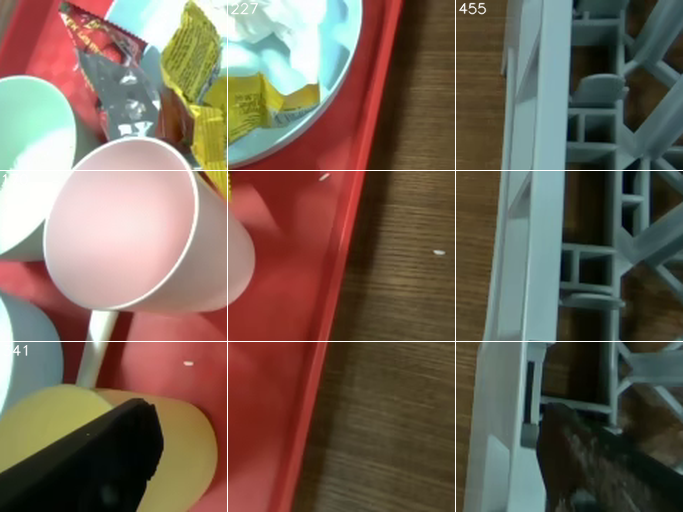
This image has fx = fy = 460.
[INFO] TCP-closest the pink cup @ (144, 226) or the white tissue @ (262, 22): the pink cup
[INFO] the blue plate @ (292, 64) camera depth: 0.264 m
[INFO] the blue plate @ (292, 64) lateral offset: left by 0.031 m
